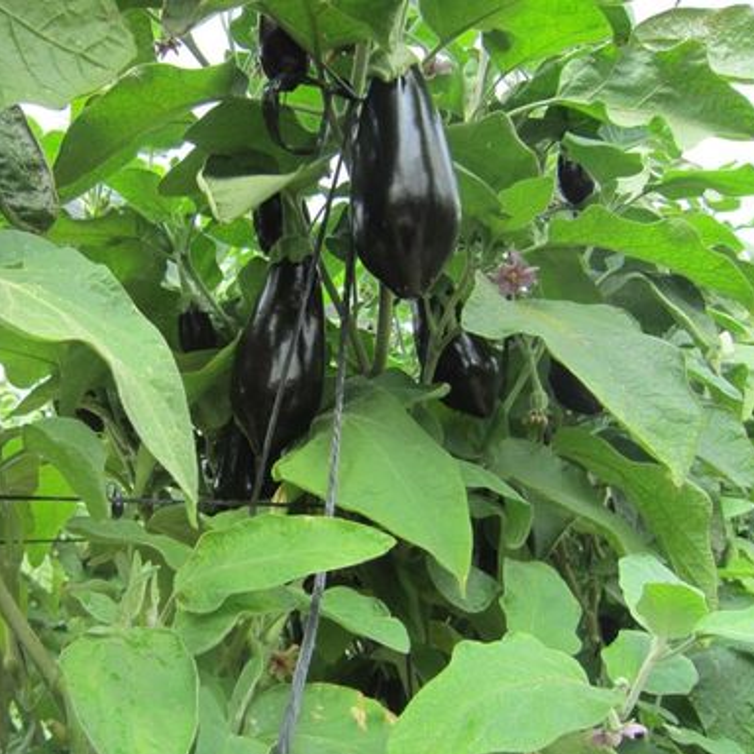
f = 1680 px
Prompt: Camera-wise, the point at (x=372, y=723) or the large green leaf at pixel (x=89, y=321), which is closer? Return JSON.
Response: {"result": "large green leaf at pixel (x=89, y=321)"}

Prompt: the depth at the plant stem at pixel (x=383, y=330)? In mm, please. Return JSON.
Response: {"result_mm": 1290}

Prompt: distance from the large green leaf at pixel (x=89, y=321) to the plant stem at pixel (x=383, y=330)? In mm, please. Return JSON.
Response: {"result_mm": 523}

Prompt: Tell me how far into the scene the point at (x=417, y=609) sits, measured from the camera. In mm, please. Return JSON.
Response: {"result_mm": 1249}

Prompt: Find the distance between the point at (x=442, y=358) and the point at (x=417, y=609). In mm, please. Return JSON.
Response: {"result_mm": 213}

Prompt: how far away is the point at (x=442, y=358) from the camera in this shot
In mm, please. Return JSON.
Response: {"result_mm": 1338}

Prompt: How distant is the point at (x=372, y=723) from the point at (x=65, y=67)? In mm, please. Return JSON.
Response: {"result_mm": 397}

